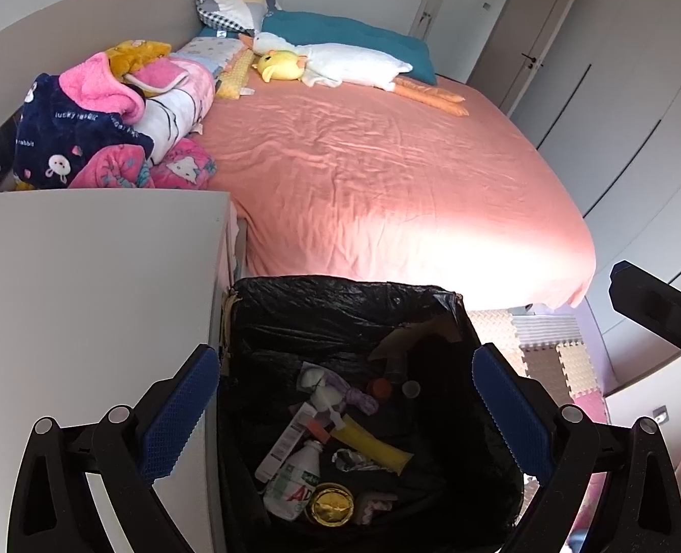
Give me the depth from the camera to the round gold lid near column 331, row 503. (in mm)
375 millimeters
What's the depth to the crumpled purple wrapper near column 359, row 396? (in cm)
49.4 centimeters
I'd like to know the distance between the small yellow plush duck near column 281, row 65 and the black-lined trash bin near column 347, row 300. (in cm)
113.8 centimeters
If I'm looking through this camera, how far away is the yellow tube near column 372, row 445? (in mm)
445 millimeters
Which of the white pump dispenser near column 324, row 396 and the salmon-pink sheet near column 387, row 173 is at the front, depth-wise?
the white pump dispenser
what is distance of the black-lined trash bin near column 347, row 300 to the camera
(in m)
0.401 meters
